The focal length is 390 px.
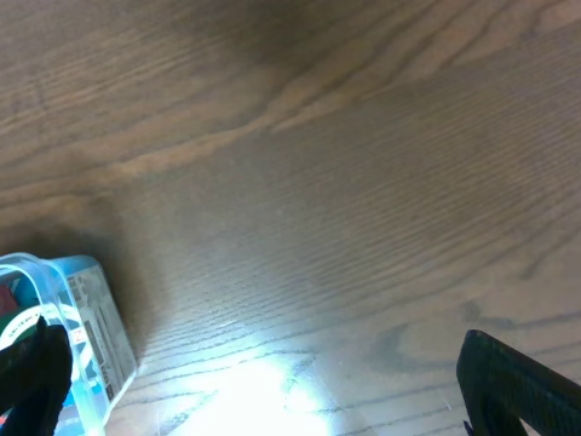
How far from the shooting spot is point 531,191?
32.1 centimetres

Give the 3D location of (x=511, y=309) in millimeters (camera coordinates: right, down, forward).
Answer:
(175, 73, 323)

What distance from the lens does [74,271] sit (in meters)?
0.260

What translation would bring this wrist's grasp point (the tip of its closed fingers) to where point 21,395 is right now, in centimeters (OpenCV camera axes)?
(-4.7, 0.1, -2.1)

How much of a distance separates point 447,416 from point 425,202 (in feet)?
0.567

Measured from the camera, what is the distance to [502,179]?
320 millimetres

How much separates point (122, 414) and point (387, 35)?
0.377 m

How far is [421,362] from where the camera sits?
0.323 metres

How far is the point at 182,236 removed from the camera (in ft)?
1.031

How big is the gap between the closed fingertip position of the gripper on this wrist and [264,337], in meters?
0.233

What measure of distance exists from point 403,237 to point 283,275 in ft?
0.328

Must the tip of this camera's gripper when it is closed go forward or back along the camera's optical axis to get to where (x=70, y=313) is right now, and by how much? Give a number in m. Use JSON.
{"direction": "forward", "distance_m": 0.150}

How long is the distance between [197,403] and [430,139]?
0.934 ft

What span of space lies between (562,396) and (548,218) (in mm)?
301

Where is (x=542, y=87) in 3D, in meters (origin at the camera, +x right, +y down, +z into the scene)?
(0.197, -0.102, 0.319)

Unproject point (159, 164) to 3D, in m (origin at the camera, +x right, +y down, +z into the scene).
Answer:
(-0.107, -0.044, 0.312)

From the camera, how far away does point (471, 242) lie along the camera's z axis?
321mm

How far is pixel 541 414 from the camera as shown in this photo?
0.234 ft

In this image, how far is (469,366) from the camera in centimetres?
9.4

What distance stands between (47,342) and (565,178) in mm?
364

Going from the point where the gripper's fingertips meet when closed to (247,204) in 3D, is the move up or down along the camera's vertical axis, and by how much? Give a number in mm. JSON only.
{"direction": "up", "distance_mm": 46}

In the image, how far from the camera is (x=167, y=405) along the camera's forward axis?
318 millimetres
